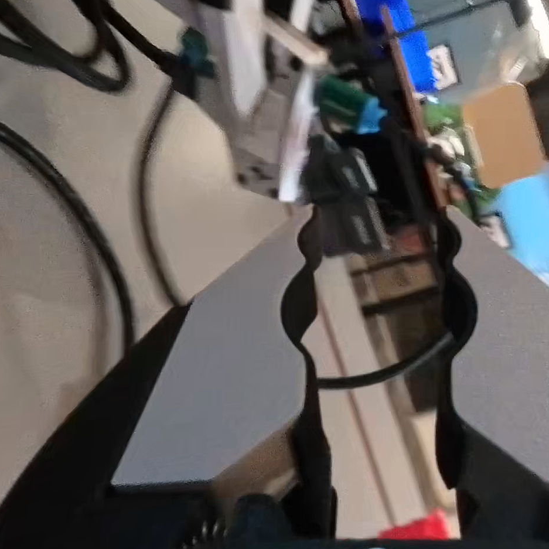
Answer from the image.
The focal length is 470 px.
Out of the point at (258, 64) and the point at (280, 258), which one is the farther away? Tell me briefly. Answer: The point at (258, 64) is the farther one.
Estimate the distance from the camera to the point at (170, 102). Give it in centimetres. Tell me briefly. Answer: That's 37.5 centimeters.
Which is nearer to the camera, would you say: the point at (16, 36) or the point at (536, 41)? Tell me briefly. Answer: It looks like the point at (16, 36) is nearer.
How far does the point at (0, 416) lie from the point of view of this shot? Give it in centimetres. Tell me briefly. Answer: Maybe 20.4 centimeters.
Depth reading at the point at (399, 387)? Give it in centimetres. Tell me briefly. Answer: It's 404.2 centimeters away.
